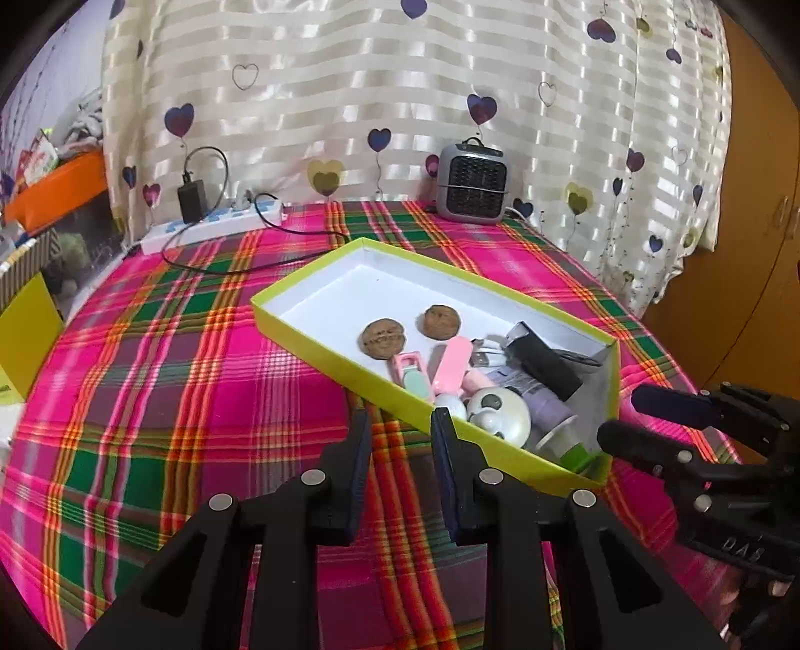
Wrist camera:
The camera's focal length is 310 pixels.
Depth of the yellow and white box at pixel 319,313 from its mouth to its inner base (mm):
31 mm
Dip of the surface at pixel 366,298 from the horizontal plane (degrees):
1 degree
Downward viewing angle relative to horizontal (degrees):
39 degrees
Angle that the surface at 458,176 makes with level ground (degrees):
85 degrees
